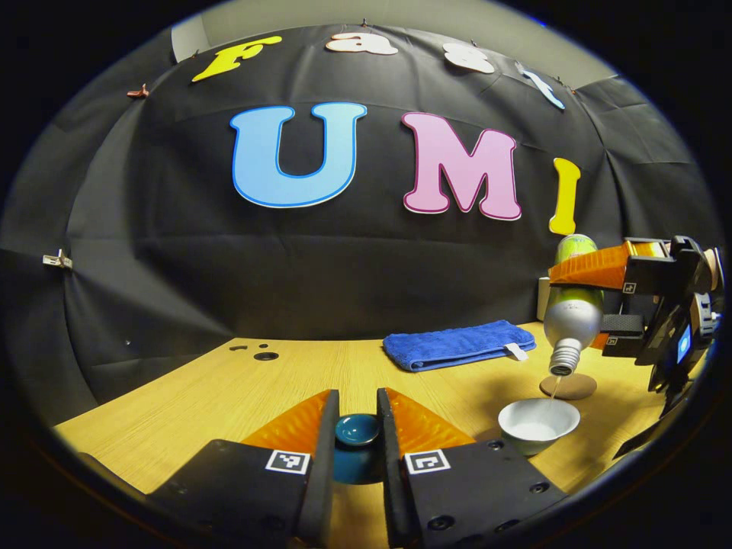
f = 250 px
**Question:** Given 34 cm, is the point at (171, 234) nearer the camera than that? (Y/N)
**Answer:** N

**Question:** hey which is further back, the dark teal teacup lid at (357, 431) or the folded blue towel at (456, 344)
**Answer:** folded blue towel

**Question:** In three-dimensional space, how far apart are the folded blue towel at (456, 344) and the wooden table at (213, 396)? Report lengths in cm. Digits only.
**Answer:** 47.2

